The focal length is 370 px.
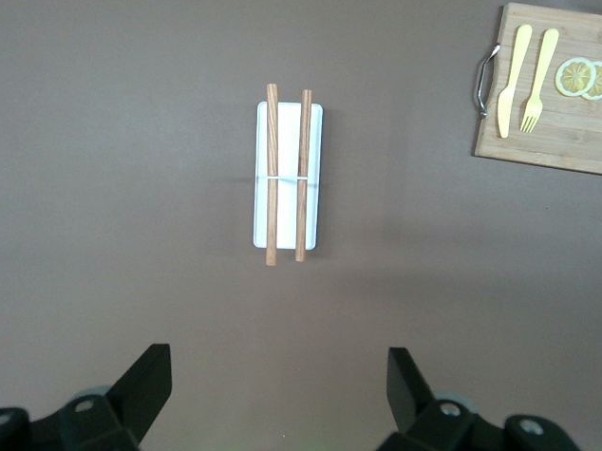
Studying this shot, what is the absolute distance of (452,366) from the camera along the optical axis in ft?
2.189

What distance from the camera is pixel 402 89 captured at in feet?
1.986

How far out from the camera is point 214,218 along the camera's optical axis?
0.632m

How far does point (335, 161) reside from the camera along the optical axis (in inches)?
24.43

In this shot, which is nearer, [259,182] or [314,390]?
[259,182]

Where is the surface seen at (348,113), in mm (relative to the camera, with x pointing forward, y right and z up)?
(610, 78, 185)

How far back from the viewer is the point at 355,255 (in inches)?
25.24

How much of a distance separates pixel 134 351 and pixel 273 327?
25.8 centimetres

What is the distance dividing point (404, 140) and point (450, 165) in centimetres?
9.0

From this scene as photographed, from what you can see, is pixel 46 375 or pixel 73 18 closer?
pixel 73 18

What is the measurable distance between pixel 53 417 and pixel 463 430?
118mm

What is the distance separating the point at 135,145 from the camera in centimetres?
61.6

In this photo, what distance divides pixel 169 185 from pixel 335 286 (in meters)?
0.334

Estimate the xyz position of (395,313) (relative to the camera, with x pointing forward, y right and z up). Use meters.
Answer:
(0.654, 0.169, -0.158)

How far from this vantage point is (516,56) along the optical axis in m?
0.581

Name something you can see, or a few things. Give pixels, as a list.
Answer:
- tray (311,211)

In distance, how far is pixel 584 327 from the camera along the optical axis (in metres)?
0.658
